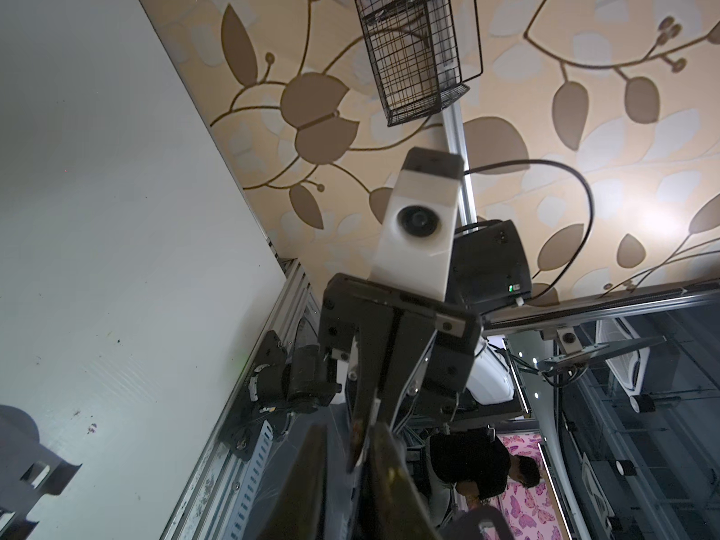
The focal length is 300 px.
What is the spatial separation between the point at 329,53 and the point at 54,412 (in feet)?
1.91

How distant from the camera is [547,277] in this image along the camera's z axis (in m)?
0.70

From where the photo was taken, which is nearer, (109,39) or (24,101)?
(24,101)

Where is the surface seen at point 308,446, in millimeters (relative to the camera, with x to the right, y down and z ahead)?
(-14, 45, 82)

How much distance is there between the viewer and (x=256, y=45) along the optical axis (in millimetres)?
523

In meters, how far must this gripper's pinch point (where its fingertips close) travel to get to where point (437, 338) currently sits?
0.12

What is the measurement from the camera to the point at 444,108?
0.50m

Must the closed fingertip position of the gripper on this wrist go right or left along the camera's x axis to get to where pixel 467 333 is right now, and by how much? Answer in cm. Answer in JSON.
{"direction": "right", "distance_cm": 7.1}

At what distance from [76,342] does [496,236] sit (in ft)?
1.33

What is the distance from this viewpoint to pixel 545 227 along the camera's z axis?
2.093ft

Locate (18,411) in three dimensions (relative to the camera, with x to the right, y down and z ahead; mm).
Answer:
(-277, 107, 232)

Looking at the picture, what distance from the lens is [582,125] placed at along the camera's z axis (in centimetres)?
53.3

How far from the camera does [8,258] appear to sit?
0.24m

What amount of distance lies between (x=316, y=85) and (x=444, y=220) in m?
0.49

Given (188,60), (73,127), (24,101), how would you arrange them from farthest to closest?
1. (188,60)
2. (73,127)
3. (24,101)

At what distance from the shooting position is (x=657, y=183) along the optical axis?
57.0 centimetres

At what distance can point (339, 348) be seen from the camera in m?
0.21

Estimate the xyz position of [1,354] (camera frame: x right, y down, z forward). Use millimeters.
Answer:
(-288, 63, 229)

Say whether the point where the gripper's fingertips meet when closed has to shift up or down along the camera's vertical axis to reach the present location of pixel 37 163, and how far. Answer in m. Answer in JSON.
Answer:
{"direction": "up", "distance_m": 0.146}

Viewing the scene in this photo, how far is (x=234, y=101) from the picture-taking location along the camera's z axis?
57.5cm

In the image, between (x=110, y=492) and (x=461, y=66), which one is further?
(x=461, y=66)

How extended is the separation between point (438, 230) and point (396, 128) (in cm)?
46.3

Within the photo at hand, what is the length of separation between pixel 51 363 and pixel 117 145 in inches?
9.49

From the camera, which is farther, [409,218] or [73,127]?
[73,127]

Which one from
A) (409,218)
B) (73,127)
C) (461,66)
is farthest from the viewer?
(461,66)

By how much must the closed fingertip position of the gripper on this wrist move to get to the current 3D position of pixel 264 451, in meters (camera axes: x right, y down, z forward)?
(-0.156, 0.231, 0.398)

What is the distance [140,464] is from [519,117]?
71.4cm
